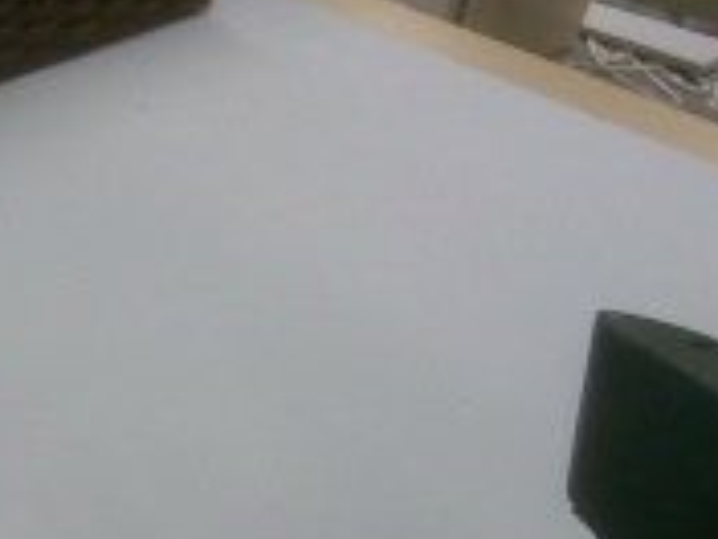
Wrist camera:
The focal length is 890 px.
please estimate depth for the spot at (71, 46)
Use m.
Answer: 0.442 m
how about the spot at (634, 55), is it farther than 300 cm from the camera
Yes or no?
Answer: no
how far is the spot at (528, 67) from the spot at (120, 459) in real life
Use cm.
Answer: 39.9 cm
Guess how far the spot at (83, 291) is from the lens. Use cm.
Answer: 30.2 cm
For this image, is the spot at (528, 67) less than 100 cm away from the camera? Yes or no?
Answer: yes
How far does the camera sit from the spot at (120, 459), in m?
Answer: 0.247 m
